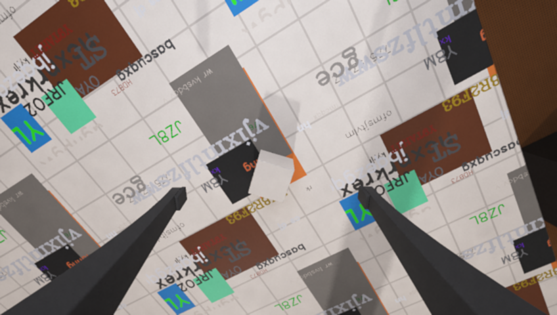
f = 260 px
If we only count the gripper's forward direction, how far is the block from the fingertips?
About 2.4 centimeters.

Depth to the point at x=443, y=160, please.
About 21.2 centimeters.

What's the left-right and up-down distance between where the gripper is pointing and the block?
0.0 centimeters left, 0.1 centimeters up.

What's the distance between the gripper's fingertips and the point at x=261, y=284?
About 13.2 centimeters.

